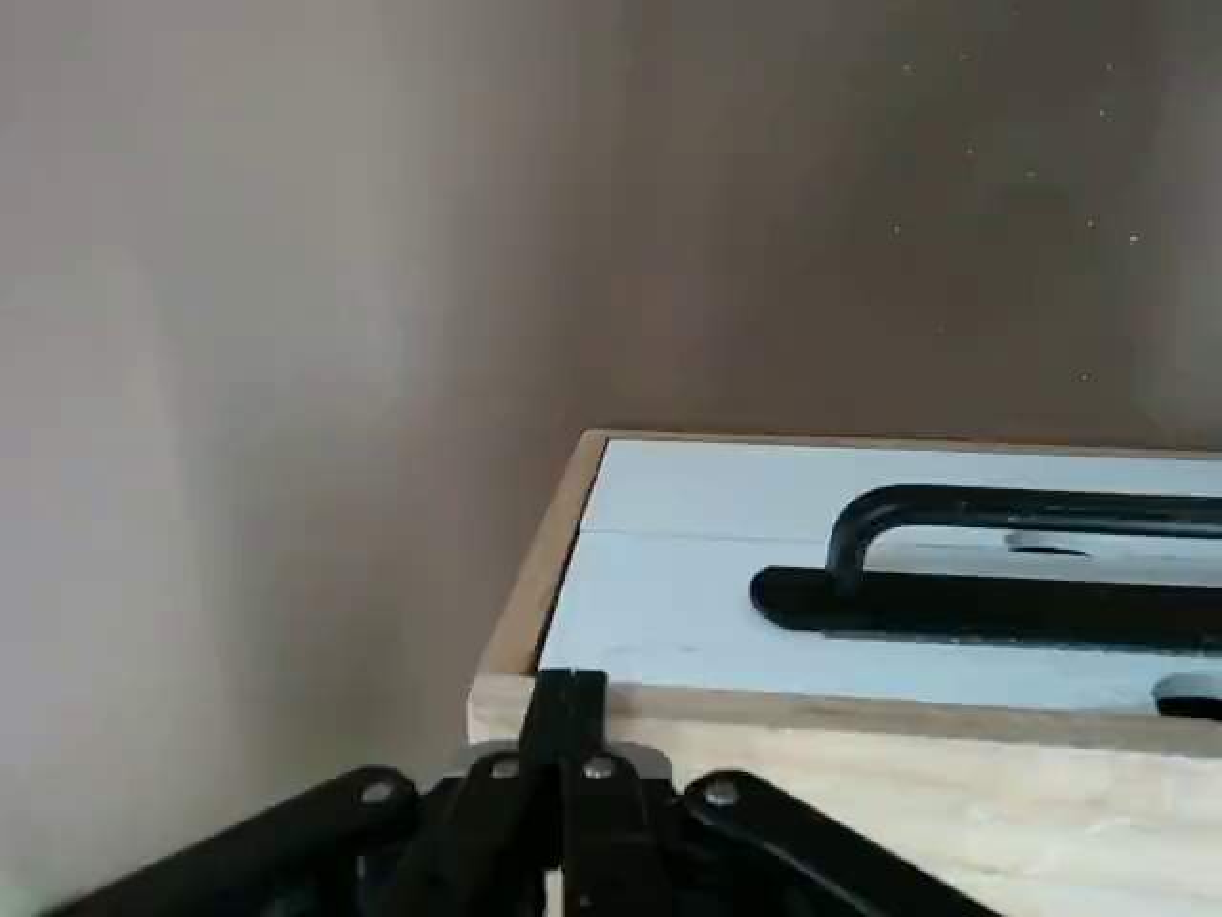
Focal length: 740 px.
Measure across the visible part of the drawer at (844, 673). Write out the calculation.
Actual span ≈ 16.0 cm
Opposite edges: (481, 662), (1151, 684)
Apparent span = sqrt((1151 - 481)^2 + (684 - 662)^2) = 670 px
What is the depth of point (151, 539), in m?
0.40
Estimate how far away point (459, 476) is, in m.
0.37
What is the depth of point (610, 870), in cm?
7.9
